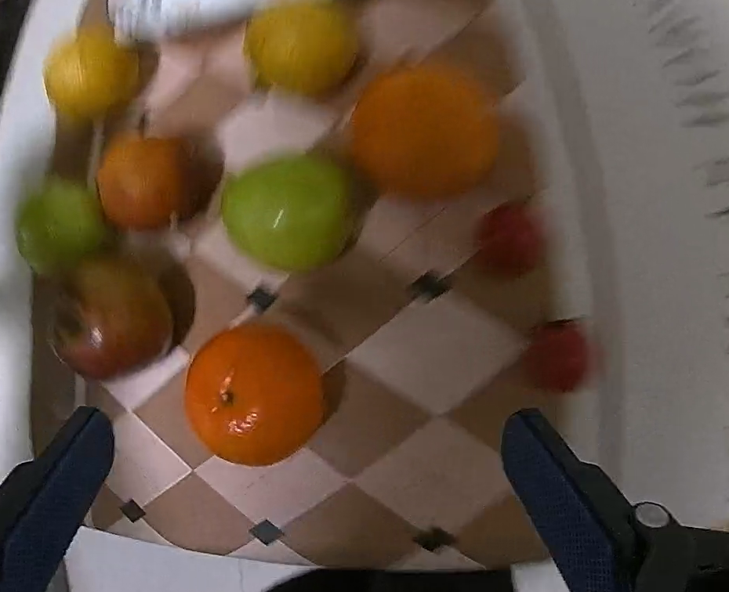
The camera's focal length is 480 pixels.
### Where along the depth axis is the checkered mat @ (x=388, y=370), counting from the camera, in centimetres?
Roughly 20.9 cm.

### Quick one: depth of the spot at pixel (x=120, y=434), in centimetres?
22.8 cm, roughly.

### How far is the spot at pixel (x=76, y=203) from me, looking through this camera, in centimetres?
I'd estimate 21.8 cm.

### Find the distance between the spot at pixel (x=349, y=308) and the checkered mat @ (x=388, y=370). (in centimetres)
The distance is about 3.2 cm.

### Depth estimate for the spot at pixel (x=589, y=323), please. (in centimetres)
Looks like 19.6 cm.

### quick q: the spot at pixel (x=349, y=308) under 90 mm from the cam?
No.

